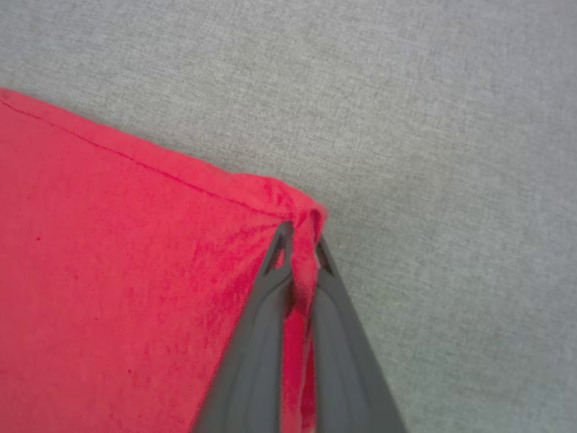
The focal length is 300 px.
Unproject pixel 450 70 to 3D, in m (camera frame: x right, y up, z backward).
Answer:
(0.086, 0.077, -0.151)

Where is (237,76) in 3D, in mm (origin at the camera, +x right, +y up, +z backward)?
(-26, 72, -150)

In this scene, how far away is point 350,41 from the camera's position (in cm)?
15.4

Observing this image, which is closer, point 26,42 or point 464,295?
point 464,295

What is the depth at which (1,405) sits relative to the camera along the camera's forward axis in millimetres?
128

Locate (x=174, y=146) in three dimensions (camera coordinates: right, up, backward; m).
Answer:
(-0.056, 0.034, -0.144)

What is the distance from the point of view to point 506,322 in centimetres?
13.4

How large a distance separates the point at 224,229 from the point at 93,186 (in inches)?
2.65

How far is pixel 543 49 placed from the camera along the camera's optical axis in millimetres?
155

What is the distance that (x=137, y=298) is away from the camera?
13.5 cm

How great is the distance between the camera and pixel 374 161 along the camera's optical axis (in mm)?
142

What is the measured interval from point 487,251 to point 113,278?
17.7cm

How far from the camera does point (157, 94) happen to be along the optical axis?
14.9 centimetres

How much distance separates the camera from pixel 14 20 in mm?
159

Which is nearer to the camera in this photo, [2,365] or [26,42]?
[2,365]

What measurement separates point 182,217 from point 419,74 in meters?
0.14

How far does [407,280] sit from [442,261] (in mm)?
19

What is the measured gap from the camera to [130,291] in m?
0.14

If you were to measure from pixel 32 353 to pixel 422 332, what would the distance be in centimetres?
17.8

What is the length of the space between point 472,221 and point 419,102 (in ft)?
0.21
